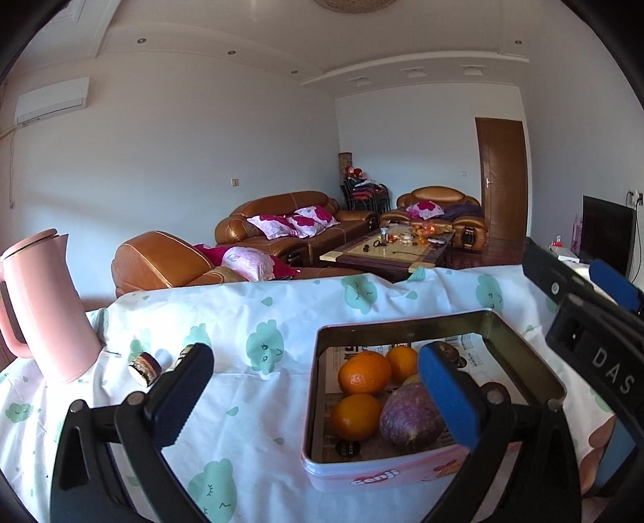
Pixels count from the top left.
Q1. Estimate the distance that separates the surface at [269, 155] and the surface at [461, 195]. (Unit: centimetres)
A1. 293.0 cm

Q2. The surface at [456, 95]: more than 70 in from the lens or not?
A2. yes

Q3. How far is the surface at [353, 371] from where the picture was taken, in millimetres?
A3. 190 mm

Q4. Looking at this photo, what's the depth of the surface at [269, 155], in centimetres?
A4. 305.2 cm

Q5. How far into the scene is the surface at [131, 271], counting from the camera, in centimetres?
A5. 117.3 cm

